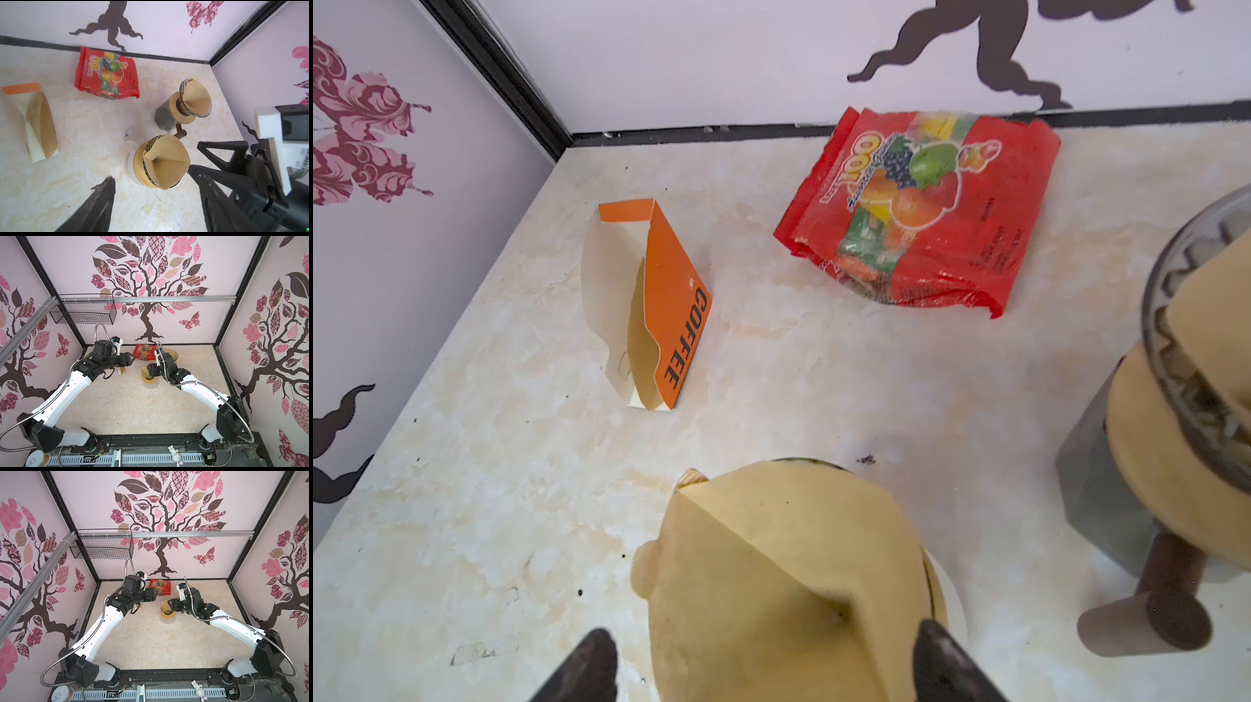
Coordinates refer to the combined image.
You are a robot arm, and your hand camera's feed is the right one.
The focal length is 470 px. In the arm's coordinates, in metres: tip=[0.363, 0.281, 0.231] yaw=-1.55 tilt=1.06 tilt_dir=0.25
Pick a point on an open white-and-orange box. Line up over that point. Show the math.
Open white-and-orange box: at (670, 312)
Where the gripper would land: (895, 671)
Gap right in the image ≈ -0.130 m
Gap up in the image ≈ 0.232 m
Image right, in the arm's axes = (cos(yaw), sin(yaw)) = (cos(-1.55), sin(-1.55)) = (0.021, -1.000)
Image up, in the arm's axes = (-sin(yaw), cos(yaw)) = (1.000, 0.021)
Move = gap right × image right + gap up × image up = -0.130 × (0.021, -1.000) + 0.232 × (1.000, 0.021) = (0.229, 0.135) m
Target = tip + move = (0.363, 0.281) + (0.229, 0.135) = (0.592, 0.416) m
Distance to move = √(0.229² + 0.135²) = 0.266 m
Lined up before moving (within 0.02 m)? 0.266 ≥ 0.02, so no
